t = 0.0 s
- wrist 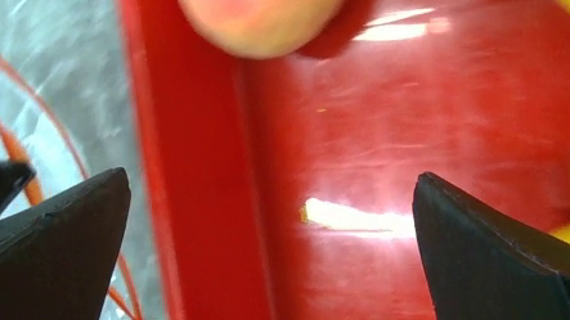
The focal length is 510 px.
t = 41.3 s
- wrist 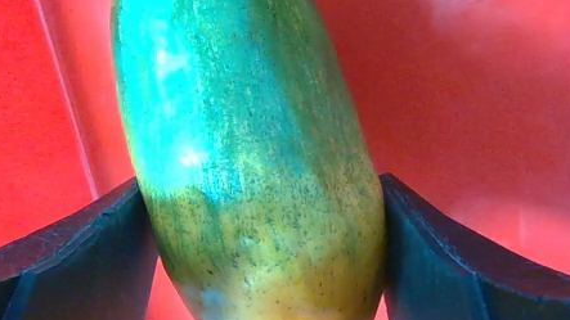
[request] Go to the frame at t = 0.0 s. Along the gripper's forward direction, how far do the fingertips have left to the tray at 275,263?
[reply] 2.1 in
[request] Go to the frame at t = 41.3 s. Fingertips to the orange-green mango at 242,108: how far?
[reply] 2.1 in
